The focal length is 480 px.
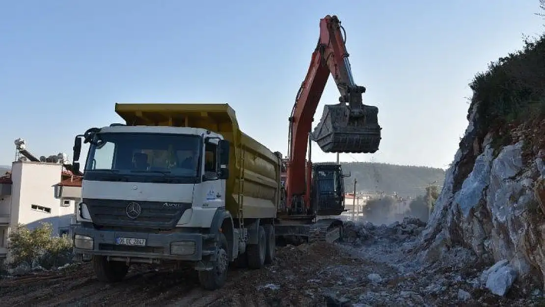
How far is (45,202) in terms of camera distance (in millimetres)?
33625

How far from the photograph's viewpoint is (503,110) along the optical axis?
437 inches

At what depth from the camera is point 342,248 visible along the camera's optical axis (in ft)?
57.2

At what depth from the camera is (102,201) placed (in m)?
7.79

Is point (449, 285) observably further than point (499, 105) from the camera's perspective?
No

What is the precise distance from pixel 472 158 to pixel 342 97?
409 cm

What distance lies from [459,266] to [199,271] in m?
5.05

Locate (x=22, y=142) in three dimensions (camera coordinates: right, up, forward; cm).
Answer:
(-1900, 82, 3638)

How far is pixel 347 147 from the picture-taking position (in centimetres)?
1158

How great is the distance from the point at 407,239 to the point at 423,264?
8128mm

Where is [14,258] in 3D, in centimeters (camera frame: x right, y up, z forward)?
(-1177, -477, 2184)

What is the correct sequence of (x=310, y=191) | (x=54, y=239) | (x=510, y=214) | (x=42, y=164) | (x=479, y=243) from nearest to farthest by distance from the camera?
1. (x=510, y=214)
2. (x=479, y=243)
3. (x=310, y=191)
4. (x=54, y=239)
5. (x=42, y=164)

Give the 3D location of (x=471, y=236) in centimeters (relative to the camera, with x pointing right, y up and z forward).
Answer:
(403, -167, 970)

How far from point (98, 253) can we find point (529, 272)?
6.68m

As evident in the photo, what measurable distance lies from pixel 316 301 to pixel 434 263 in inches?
154

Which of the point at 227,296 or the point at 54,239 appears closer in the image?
the point at 227,296

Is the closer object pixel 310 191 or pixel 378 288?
pixel 378 288

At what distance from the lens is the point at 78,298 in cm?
757

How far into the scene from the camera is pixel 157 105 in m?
9.30

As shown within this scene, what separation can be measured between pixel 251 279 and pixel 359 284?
2.22 meters

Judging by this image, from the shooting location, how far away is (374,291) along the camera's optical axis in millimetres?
8641

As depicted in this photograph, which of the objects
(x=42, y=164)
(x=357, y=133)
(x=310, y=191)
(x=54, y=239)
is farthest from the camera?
(x=42, y=164)

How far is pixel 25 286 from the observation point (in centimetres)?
862
